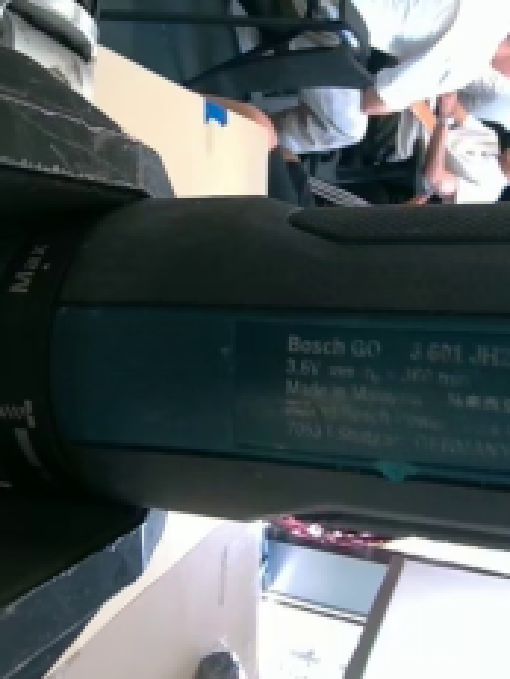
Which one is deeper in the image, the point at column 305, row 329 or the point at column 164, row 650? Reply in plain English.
Given the point at column 164, row 650 and the point at column 305, row 329, the farther one from the lens is the point at column 164, row 650.
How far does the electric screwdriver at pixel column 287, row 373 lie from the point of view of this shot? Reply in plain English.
The camera sees the electric screwdriver at pixel column 287, row 373 at a depth of 2.4 inches.
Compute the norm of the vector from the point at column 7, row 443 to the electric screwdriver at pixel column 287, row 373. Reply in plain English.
The point at column 7, row 443 and the electric screwdriver at pixel column 287, row 373 sit about 1.4 inches from each other.
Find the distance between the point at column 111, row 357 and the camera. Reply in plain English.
The point at column 111, row 357 sits 2.6 inches from the camera.
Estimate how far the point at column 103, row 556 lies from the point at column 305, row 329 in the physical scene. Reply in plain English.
The real-world distance between the point at column 305, row 329 and the point at column 103, row 556 is approximately 1.3 inches.
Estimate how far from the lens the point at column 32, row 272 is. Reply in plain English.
Seen from the camera, the point at column 32, row 272 lies at a depth of 2.8 inches.
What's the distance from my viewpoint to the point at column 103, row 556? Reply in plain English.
Along the camera's viewing axis, the point at column 103, row 556 is 2.7 inches out.
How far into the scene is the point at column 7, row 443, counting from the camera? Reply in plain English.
Relative to the camera, the point at column 7, row 443 sits at a depth of 2.8 inches.
